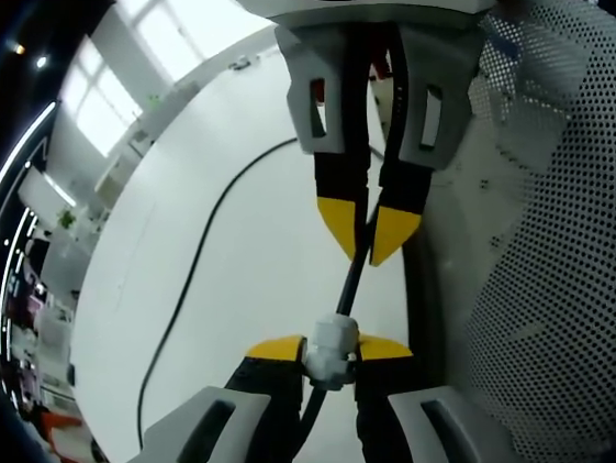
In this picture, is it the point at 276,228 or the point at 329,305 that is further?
the point at 276,228

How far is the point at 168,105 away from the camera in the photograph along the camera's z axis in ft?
4.09

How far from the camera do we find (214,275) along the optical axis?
0.29 metres

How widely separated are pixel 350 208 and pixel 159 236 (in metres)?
0.46

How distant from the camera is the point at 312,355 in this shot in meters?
0.09

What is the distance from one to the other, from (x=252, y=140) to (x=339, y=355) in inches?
18.28

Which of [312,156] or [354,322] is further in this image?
[312,156]

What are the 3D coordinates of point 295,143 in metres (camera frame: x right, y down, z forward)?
(-0.022, -0.150, 0.377)

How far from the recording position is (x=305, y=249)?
0.26 metres

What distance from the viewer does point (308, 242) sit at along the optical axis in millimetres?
259

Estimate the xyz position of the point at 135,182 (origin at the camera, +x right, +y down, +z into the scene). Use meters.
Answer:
(-0.765, -0.214, 0.800)

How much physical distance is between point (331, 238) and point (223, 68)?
7.974ft

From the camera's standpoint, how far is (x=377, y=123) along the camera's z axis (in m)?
0.33

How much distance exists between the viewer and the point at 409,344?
16.3 cm

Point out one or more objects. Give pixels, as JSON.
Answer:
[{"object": "white cable gland", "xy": [333, 338]}]

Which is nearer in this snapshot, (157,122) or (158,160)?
(158,160)

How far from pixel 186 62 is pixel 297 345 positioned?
9.114ft

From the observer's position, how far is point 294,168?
341 mm
